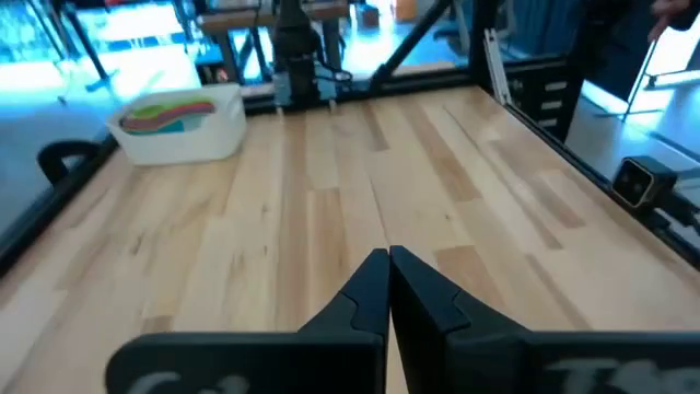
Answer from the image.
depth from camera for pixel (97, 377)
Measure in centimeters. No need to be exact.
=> 30 cm
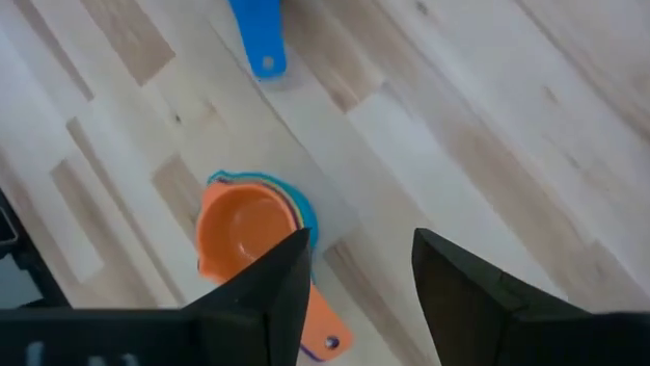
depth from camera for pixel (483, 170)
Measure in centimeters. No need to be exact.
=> 26 cm
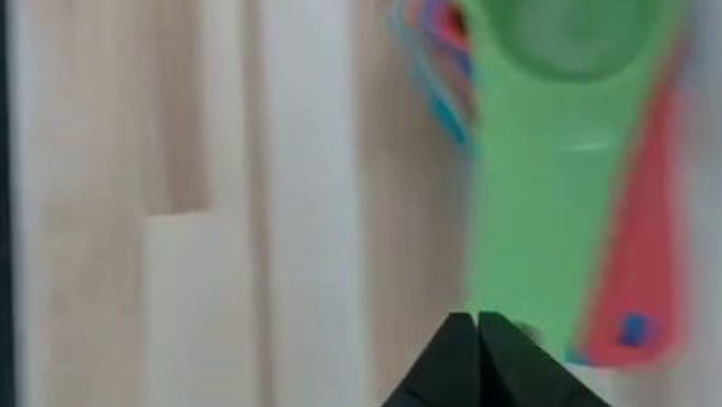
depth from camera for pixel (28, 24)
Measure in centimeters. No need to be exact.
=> 27 cm
